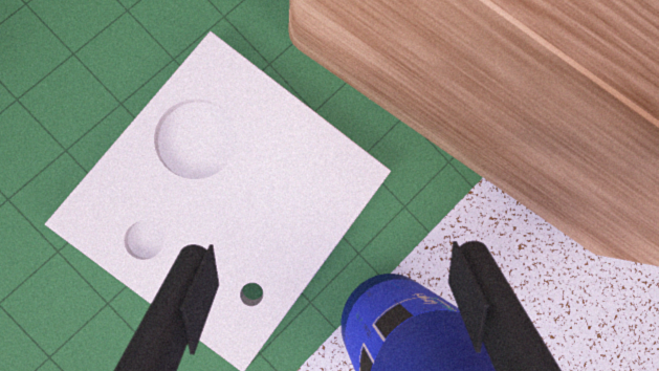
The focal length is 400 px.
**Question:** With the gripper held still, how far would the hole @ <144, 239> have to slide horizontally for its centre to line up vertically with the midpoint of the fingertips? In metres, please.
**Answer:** 0.08 metres

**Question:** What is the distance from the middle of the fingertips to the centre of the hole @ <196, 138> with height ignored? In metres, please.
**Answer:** 0.07 metres

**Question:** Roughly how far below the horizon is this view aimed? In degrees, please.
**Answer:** 83°

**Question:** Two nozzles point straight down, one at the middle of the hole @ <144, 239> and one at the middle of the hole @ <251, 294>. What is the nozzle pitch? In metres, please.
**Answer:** 0.05 metres

